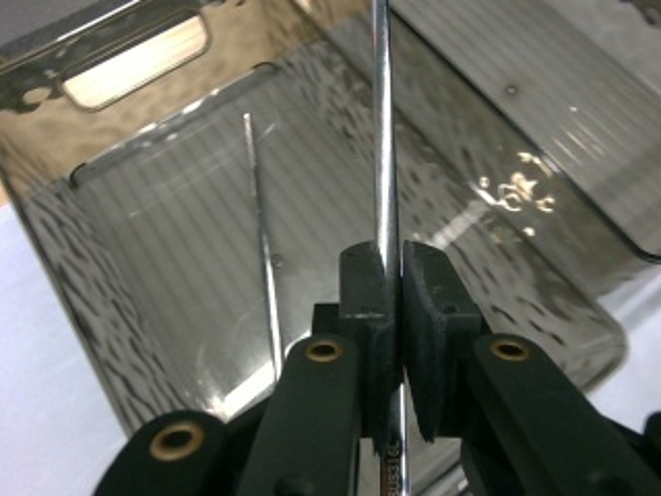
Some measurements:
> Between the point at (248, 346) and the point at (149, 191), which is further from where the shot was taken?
the point at (149, 191)
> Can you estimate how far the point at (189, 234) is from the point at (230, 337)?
6.6 cm
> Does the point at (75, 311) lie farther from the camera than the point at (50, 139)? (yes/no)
no
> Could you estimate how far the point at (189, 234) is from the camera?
25.9 cm
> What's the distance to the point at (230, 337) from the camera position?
23.5 cm
